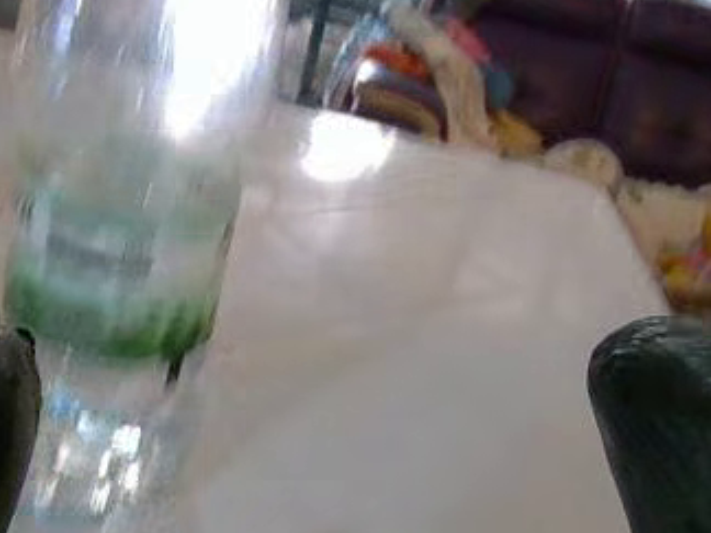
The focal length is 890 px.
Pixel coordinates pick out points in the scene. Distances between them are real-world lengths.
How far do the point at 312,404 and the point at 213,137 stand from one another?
0.161m

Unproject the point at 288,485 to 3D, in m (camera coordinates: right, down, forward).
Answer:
(-0.022, 0.071, 0.286)

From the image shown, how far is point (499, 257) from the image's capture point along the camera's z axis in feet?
1.843

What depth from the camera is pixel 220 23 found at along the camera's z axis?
0.192m

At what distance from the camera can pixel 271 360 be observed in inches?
14.15

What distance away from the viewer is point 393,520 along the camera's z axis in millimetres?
286

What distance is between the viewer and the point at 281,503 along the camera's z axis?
277 mm

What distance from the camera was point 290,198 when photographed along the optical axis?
0.555 m

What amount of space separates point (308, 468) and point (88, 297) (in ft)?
0.397

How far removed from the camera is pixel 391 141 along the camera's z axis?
2.511ft

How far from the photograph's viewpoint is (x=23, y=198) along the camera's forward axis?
20.8cm

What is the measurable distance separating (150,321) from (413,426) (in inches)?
6.34

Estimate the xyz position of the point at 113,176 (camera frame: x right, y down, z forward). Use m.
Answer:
(-0.055, -0.020, 0.197)

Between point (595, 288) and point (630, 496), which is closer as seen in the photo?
point (630, 496)

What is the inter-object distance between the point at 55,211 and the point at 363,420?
16.9cm

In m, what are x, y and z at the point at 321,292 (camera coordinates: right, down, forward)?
(-0.018, 0.013, 0.437)

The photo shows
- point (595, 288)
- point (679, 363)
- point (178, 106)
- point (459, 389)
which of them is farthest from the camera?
point (595, 288)

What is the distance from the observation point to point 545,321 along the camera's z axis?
0.486 m

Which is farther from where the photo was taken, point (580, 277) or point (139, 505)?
point (580, 277)

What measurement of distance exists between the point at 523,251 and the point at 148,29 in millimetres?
429

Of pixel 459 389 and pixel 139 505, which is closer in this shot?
pixel 139 505

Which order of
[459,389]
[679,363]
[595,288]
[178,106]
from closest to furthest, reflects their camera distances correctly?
[679,363] < [178,106] < [459,389] < [595,288]

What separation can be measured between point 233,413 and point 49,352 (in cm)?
11.2
